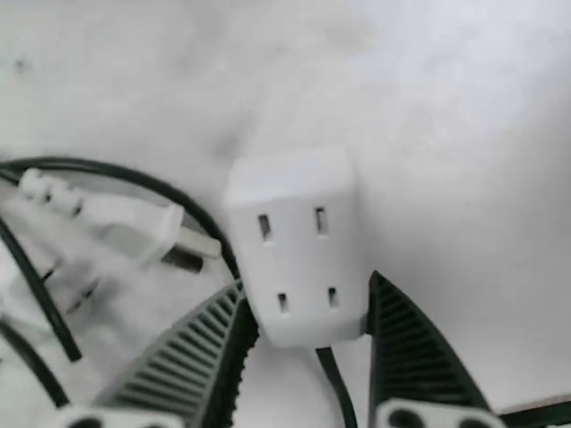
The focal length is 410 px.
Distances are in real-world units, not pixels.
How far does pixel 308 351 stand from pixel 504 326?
0.074 m

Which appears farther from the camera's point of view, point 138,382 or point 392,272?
point 392,272

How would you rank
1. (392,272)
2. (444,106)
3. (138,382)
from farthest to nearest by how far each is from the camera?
1. (392,272)
2. (444,106)
3. (138,382)

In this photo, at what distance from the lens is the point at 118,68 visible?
9.6 centimetres

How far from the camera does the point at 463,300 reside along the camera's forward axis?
146mm

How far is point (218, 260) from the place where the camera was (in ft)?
0.420

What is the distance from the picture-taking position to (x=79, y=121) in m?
0.102

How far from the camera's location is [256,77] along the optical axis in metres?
0.100

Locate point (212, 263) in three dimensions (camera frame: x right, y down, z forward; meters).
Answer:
(-0.023, 0.015, 0.129)

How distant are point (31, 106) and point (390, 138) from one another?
0.300 feet

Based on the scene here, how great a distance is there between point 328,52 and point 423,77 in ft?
0.083

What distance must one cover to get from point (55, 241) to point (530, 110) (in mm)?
138

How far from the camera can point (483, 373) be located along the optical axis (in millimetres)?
169

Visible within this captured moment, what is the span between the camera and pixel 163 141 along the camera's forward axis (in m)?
0.106

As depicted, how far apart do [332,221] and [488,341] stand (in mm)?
104

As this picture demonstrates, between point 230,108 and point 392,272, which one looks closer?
point 230,108

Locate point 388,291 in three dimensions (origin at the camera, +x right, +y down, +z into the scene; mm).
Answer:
(29, 21, 114)

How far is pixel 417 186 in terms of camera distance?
0.121 m

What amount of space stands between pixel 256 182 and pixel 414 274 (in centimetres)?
7.1

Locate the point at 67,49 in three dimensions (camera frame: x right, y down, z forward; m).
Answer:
(-0.050, -0.038, 0.093)

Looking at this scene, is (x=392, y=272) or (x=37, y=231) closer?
(x=37, y=231)

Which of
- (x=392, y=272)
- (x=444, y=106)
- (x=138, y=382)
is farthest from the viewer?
(x=392, y=272)

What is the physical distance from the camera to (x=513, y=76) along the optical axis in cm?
10.6
